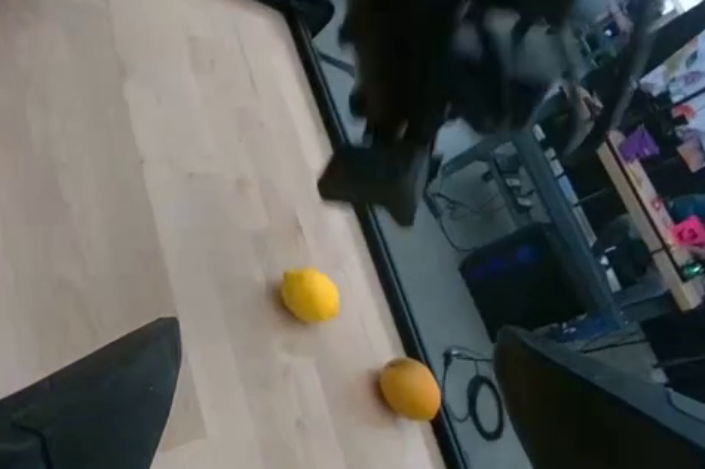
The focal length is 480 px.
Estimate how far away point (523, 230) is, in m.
2.522
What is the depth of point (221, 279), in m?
0.463
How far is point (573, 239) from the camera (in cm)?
247.4
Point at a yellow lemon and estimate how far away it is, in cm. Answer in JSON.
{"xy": [310, 291], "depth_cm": 47.6}
